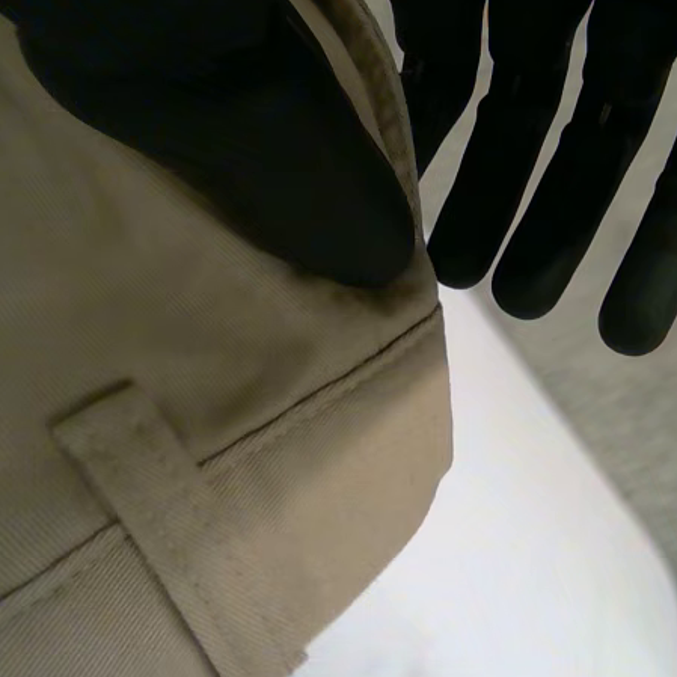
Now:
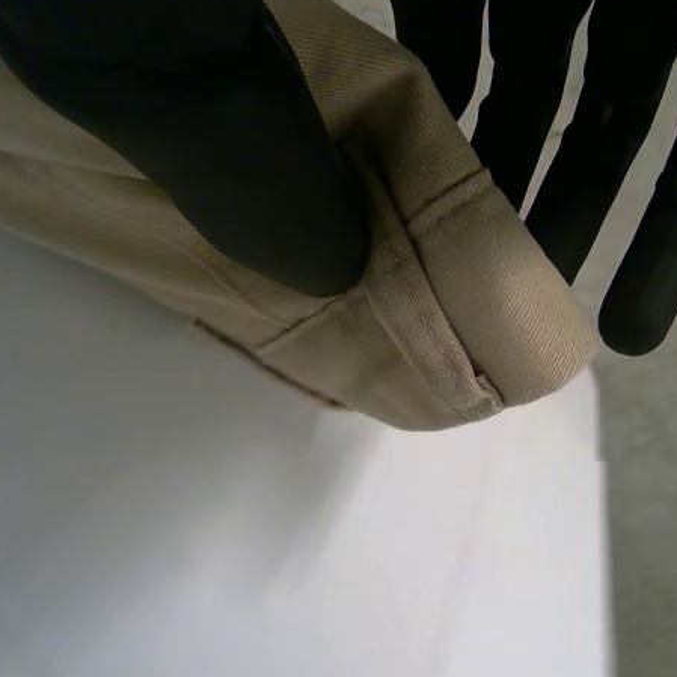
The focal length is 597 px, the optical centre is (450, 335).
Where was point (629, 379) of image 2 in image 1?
out of view
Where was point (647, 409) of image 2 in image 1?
out of view
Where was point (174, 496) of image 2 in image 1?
out of view
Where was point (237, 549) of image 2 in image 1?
out of view
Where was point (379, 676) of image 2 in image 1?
out of view
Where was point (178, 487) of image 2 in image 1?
out of view
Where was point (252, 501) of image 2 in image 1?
out of view
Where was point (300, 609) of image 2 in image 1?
out of view
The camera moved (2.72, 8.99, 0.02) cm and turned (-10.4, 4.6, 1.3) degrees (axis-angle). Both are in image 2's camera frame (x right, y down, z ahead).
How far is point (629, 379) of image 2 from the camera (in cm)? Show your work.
Same point in image 1: out of view, so can't triangulate
Estimated depth ~ 66.8 cm
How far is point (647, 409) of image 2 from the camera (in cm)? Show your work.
Same point in image 1: out of view, so can't triangulate
Estimated depth ~ 67.8 cm
